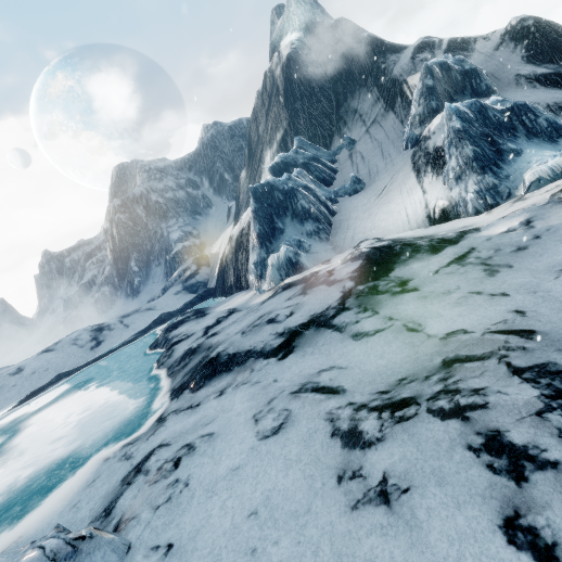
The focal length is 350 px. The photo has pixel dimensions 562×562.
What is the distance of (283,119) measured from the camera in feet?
134

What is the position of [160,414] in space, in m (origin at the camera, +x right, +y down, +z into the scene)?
(-3.96, 4.31, 11.29)

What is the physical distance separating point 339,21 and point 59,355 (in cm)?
5036

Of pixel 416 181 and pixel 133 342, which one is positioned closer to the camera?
pixel 416 181

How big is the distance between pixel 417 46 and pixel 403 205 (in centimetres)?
2341

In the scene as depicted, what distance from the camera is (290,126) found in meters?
39.9

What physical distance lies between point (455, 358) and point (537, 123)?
18.8 meters

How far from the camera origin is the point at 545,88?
79.3 feet

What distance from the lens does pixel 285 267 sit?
2263 cm

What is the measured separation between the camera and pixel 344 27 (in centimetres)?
4171

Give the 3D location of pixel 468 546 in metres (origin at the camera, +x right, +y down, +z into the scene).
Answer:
(1.66, 2.36, 3.38)

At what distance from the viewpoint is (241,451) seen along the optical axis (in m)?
6.57

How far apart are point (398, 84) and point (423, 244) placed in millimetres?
27465

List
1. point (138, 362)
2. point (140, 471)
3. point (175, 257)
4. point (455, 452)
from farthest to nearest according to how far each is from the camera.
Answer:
point (175, 257) → point (138, 362) → point (140, 471) → point (455, 452)

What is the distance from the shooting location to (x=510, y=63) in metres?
27.0

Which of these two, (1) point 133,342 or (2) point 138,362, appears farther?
(1) point 133,342

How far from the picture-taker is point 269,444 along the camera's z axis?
21.0 ft

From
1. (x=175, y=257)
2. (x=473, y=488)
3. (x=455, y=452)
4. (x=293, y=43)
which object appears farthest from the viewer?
(x=175, y=257)

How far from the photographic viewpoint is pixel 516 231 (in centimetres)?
1172

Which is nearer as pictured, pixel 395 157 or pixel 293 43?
pixel 395 157

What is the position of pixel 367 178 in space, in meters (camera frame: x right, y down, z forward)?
(7.08, -8.61, 28.97)

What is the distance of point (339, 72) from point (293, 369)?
42478 millimetres

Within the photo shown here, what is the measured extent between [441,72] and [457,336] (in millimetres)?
26972
